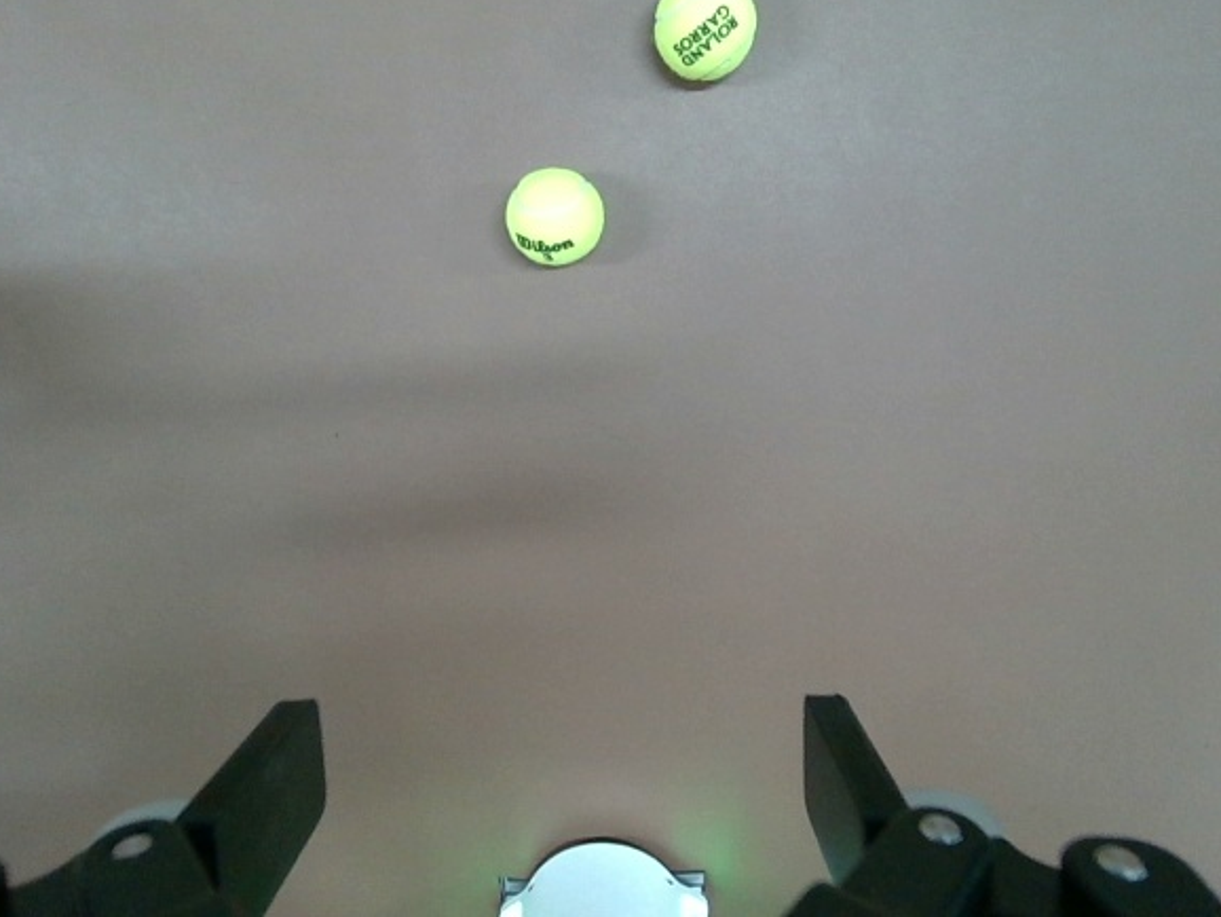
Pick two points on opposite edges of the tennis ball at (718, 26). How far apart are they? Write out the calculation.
Real size ≈ 6.5 cm
Edge pixels: (655, 26), (755, 26)
Size in pixels = 755 − 655 = 100 px
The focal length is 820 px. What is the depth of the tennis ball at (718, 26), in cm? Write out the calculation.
Distance from the camera = focal length × real size ÷ size in pixels = 820 × 6.5 ÷ 100 = 53.3 cm
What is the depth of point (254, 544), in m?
0.67
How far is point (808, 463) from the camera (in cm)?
64.5
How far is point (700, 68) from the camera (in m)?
0.54
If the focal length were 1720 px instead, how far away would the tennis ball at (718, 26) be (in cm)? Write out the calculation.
Distance from the camera = focal length × real size ÷ size in pixels = 1720 × 6.5 ÷ 100 = 111.8 cm
